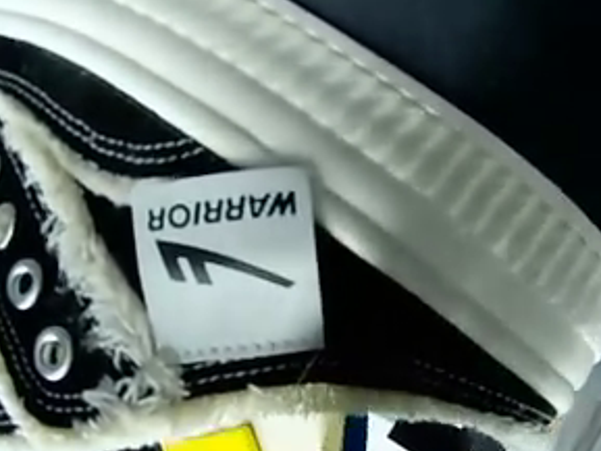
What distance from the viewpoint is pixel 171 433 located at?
2.94 inches

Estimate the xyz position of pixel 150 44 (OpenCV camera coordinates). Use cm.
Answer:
(-3.0, -3.7, 7.9)

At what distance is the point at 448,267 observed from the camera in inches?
3.01

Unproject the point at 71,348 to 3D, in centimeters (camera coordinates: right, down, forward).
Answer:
(-4.8, 2.3, 7.9)

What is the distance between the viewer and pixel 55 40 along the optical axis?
0.082 m

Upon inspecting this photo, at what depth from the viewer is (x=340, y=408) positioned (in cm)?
7.7

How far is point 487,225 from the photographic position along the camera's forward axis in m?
0.076

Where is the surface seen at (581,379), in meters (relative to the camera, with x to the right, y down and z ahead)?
(0.065, 0.034, 0.082)

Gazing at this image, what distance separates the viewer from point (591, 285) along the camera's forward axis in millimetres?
78

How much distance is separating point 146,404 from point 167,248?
3.0 cm

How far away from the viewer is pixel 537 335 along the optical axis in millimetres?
77

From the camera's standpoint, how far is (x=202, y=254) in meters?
0.077

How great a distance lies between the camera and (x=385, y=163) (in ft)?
0.246

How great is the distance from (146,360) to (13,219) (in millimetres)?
50

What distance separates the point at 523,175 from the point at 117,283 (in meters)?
0.082

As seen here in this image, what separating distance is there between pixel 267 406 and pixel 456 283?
0.042 m

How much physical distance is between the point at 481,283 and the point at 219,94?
0.196 feet

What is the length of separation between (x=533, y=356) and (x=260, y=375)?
0.055 metres
